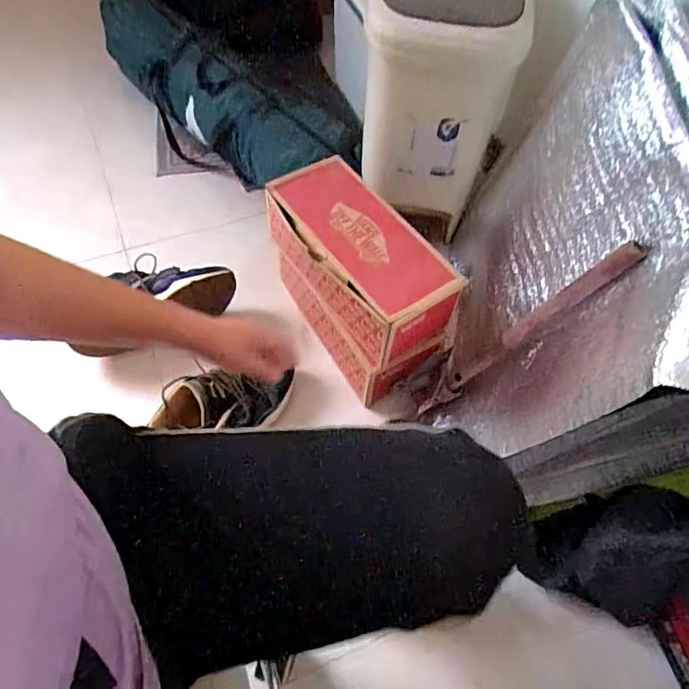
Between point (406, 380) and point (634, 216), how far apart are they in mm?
395

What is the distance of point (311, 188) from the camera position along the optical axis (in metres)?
0.813

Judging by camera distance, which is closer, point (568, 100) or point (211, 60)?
point (568, 100)

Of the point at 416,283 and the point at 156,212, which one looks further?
the point at 156,212

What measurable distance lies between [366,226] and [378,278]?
86 millimetres

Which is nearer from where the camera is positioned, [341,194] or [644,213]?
[644,213]

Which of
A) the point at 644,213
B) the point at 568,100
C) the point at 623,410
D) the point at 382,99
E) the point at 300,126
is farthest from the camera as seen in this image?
the point at 300,126

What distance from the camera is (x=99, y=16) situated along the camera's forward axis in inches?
45.60

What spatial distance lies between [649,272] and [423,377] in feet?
1.225

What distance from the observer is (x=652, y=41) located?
0.607 m

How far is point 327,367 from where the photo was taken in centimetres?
88.6

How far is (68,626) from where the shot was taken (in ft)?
0.820

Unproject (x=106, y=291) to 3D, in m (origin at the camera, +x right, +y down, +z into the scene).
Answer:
(-0.204, -0.045, 0.456)

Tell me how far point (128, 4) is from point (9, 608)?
118.9 centimetres

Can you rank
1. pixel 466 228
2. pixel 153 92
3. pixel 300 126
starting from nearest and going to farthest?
pixel 466 228 → pixel 300 126 → pixel 153 92

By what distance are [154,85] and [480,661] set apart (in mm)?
1327

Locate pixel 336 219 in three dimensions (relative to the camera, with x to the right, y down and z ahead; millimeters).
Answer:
(-13, -188, 798)

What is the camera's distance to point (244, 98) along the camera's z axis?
1.096 metres

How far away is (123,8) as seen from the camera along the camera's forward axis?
109.7 centimetres

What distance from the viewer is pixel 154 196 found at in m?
1.165

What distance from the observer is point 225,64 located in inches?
40.87

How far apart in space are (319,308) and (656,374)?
0.540m

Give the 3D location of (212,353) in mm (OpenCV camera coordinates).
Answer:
(-126, 9, 510)
